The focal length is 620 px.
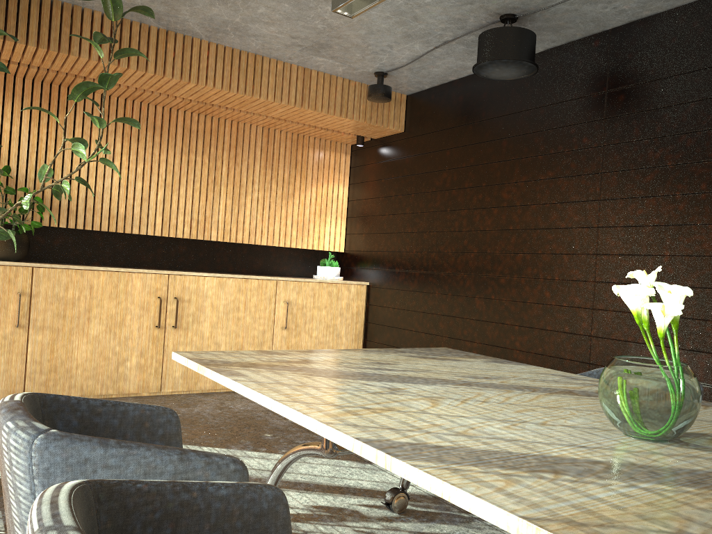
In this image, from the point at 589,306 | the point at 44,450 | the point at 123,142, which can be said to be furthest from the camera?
the point at 123,142

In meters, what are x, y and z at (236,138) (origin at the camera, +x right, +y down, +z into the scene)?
(-1.41, -1.52, 7.27)

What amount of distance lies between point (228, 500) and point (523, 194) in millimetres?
4723

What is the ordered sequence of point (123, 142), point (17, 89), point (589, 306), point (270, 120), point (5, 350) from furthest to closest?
1. point (270, 120)
2. point (123, 142)
3. point (17, 89)
4. point (5, 350)
5. point (589, 306)

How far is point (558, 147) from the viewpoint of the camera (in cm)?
535

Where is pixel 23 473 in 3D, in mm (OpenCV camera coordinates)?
(-838, 519, 1553)

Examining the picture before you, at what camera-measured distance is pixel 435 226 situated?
6646 mm

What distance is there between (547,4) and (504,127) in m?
1.41

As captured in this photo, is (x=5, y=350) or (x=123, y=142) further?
(x=123, y=142)

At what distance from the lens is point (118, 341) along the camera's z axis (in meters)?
6.03

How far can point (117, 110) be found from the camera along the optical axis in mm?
6572

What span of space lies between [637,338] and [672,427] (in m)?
3.06

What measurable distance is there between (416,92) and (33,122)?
4.05 meters

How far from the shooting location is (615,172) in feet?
16.0

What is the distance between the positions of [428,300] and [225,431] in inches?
104

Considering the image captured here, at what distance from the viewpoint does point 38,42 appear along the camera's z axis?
518cm

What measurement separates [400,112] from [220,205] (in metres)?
2.35

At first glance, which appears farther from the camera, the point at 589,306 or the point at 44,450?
the point at 589,306

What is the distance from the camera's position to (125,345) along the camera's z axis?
607 cm

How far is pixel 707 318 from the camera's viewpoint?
4217mm

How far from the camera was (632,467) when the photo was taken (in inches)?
62.6

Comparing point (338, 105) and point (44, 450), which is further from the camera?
point (338, 105)

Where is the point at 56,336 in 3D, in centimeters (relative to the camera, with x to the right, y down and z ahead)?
(-278, 65, 572)
